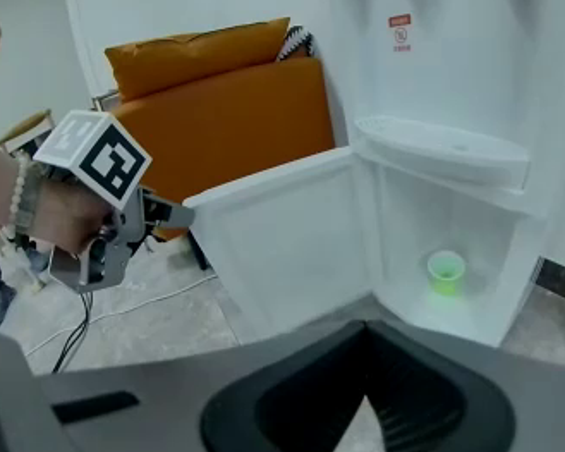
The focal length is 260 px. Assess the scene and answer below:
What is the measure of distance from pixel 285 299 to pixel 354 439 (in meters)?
0.292

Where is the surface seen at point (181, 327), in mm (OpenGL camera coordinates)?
(-289, -278, -731)

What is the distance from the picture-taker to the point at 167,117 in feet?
2.161

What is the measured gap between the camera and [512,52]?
5.25 inches

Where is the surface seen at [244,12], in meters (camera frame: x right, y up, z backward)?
(-0.243, 0.971, -1.026)

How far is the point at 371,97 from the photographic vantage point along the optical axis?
12.50 inches

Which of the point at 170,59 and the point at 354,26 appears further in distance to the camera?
the point at 170,59

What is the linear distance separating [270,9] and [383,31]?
87.6 cm

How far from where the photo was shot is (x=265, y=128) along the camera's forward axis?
78.9 cm

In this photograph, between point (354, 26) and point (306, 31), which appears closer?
point (354, 26)

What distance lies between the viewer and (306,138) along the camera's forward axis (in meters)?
0.871

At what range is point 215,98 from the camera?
0.690m

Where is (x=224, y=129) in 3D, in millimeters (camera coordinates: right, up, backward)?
(-176, 269, -738)

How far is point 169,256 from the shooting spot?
101.2cm

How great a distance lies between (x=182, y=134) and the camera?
0.695 metres

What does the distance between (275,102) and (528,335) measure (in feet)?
3.012

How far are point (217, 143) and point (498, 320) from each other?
0.789 metres

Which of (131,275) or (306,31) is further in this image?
(131,275)

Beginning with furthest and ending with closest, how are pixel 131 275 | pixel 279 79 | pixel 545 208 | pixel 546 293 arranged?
1. pixel 131 275
2. pixel 279 79
3. pixel 546 293
4. pixel 545 208

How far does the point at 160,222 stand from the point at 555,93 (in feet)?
1.330

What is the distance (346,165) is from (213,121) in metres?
0.472

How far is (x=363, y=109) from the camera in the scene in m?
0.333

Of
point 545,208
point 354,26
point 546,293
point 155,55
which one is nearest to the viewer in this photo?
point 545,208
